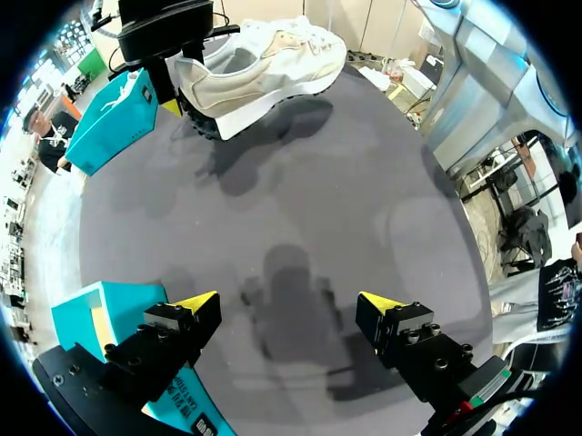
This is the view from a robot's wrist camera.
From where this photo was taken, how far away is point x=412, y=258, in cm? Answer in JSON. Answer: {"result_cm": 28}
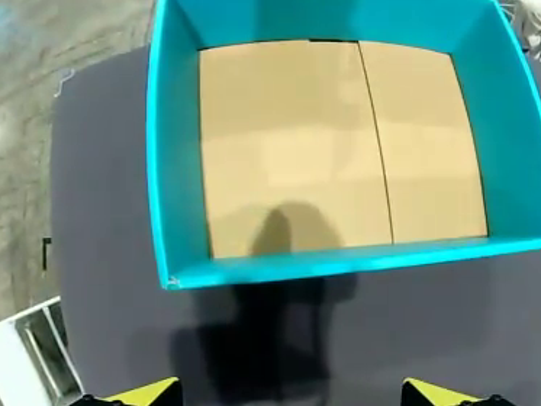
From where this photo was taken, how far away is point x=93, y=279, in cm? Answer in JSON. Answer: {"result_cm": 35}
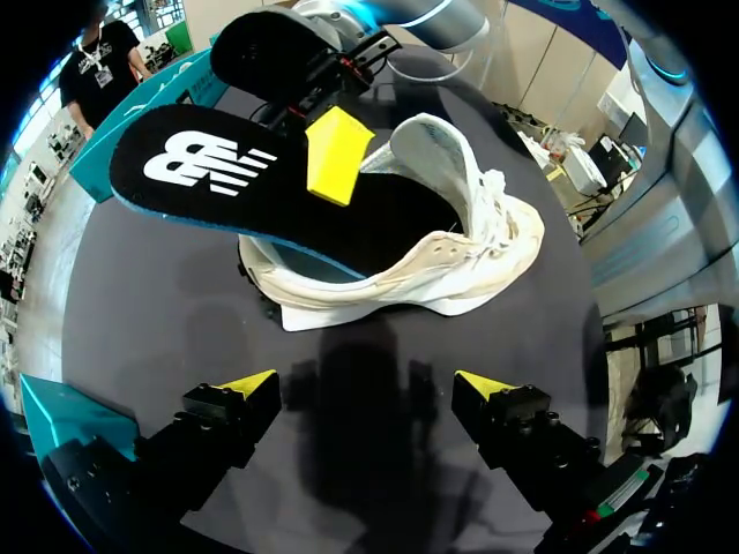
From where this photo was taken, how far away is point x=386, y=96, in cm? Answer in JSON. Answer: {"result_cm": 37}
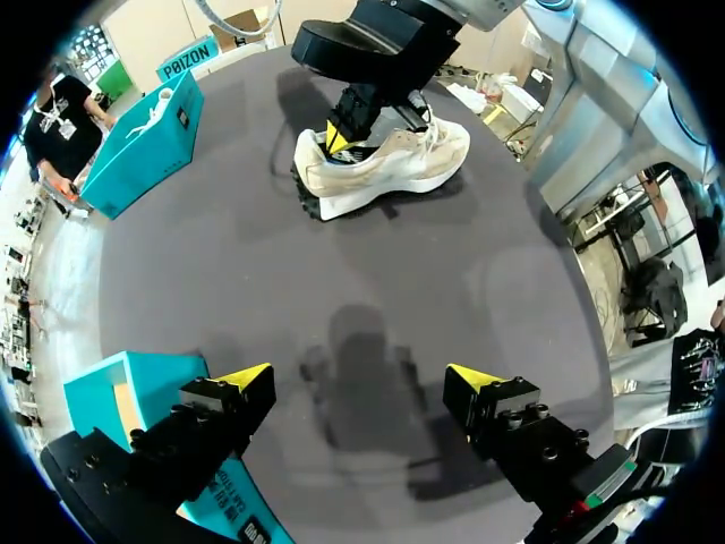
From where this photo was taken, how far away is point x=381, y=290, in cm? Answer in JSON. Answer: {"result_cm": 30}
